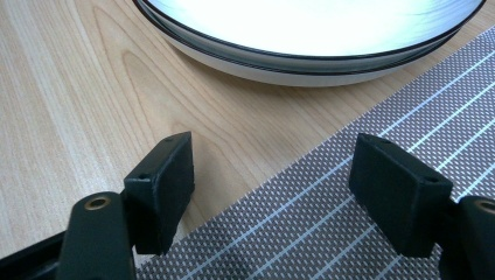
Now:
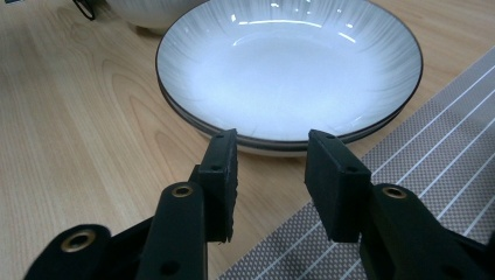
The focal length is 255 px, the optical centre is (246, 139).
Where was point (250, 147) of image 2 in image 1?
[243, 65]
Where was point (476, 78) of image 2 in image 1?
out of view
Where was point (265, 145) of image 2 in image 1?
[265, 61]
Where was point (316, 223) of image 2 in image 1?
[322, 175]
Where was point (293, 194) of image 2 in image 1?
[295, 138]
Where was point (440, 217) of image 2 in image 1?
[481, 179]
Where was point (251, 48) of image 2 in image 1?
out of view
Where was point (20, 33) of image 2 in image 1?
out of view
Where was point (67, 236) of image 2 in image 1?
on the gripper
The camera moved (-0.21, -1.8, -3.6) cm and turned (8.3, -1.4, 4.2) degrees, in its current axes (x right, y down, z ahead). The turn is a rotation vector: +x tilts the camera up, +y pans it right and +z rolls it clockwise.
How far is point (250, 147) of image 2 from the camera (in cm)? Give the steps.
In image 1: (243, 65)
Lens distortion: small
Corrected for the turn = (243, 65) rotated by (-8.3, 1.4, -4.2) degrees = (245, 104)
Parallax in y = 104 - 147 = -43 px
Pixels from centre = 104 - 139 = -35 px
Depth = (focal length * move down - pixels from centre * move ahead) / parallax = (255 * (-1.8) - (-35) * (-3.6)) / (-43) = (-459 - 126) / (-43) = -585 / (-43) = 13.6 cm
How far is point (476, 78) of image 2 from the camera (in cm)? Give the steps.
In image 1: out of view, so can't triangulate
Depth by eye: about 20.1 cm
